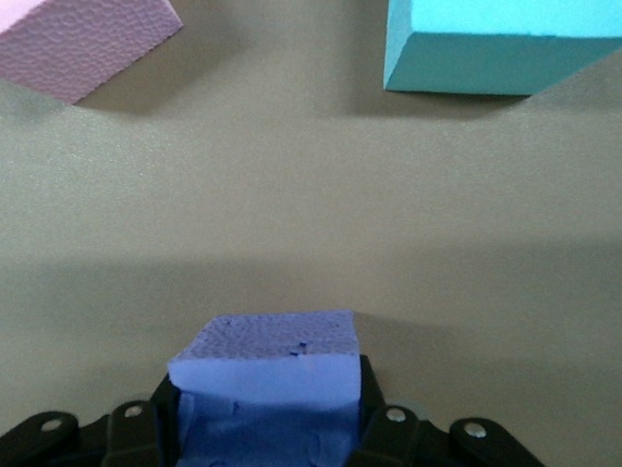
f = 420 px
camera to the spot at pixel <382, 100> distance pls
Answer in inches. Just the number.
6.8
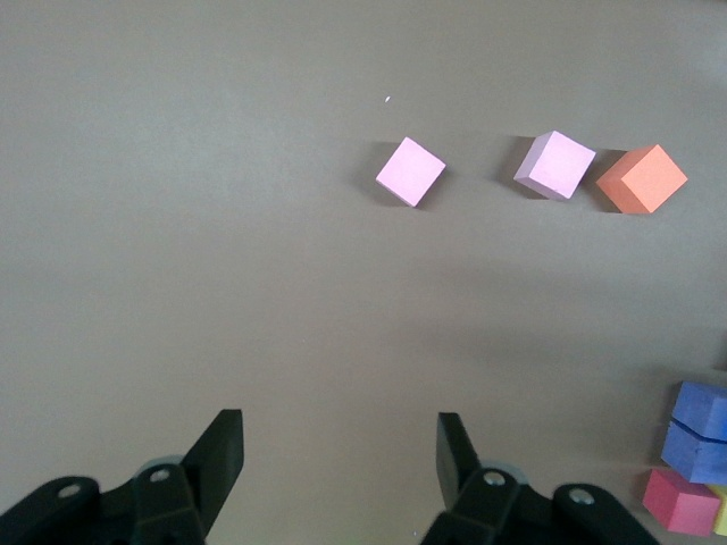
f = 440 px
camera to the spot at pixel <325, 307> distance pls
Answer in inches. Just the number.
24.7
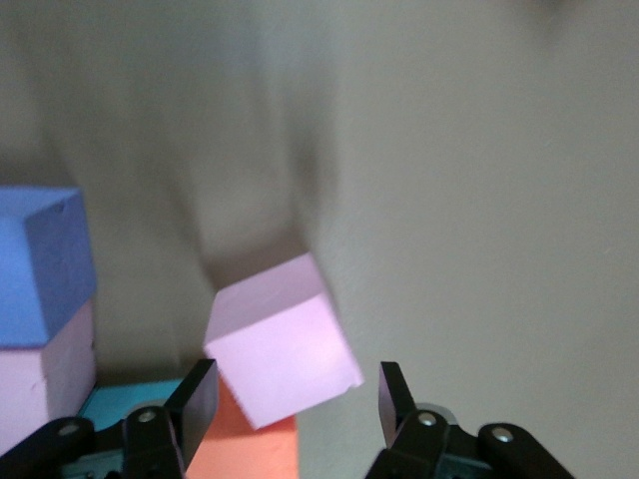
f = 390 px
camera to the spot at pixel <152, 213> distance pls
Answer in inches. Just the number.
8.7
